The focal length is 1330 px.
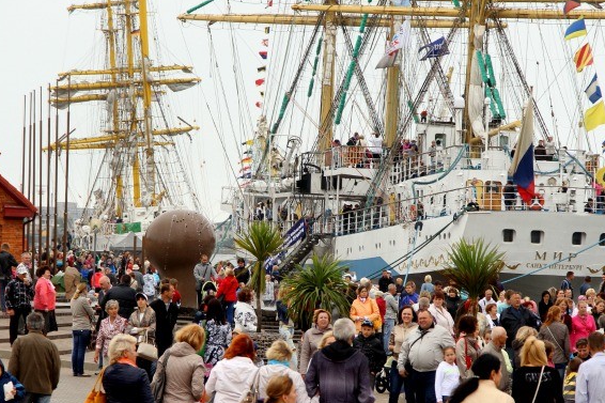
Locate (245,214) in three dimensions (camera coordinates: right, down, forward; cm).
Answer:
(-270, 61, 6269)

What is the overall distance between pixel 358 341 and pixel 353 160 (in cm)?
3785

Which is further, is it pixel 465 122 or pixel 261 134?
pixel 261 134

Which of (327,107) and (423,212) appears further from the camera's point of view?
(327,107)

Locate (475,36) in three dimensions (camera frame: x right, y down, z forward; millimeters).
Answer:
(5676, -5412, 43623)

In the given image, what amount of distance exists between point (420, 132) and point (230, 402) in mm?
39528

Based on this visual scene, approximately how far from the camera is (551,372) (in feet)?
38.7

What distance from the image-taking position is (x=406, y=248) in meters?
45.0

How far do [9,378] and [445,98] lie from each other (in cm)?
4742

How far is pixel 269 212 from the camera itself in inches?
2335

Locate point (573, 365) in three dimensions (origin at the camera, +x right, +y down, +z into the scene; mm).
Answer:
(2983, 1800, 14559)

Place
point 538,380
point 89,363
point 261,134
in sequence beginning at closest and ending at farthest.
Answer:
point 538,380 → point 89,363 → point 261,134

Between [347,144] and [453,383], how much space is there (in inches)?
1630

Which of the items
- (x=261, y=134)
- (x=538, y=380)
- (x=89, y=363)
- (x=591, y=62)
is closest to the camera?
(x=538, y=380)

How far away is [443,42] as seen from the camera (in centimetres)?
4841

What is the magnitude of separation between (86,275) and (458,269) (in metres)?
17.3

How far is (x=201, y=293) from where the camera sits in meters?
27.4

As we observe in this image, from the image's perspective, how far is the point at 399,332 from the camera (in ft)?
60.3

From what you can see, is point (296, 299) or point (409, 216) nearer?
point (296, 299)

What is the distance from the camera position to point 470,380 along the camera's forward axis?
10.2 meters

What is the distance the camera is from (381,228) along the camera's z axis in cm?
4837

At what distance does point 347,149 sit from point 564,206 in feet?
50.2

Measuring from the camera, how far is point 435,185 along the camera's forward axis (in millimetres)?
45990
